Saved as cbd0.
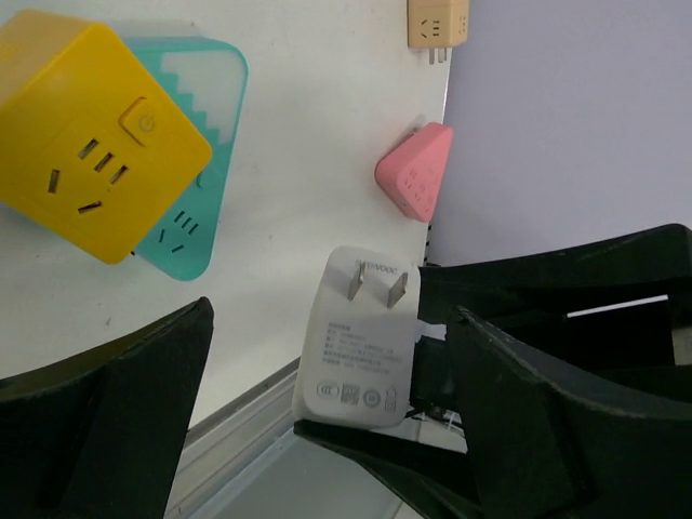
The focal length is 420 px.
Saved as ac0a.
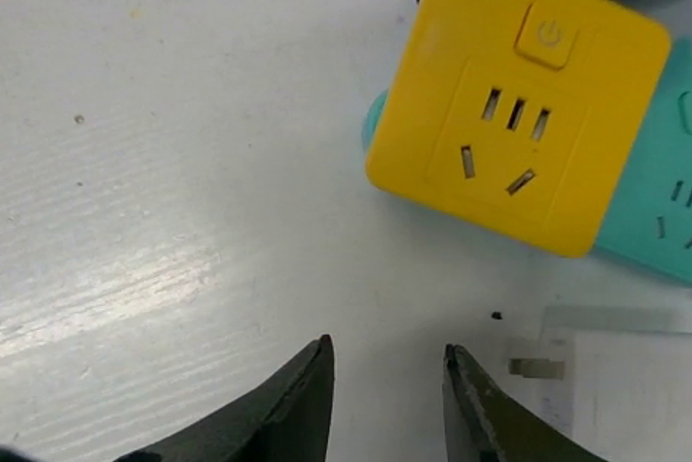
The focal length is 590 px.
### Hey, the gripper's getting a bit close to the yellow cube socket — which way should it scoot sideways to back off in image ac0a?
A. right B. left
B

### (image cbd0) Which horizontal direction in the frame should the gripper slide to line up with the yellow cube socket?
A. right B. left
B

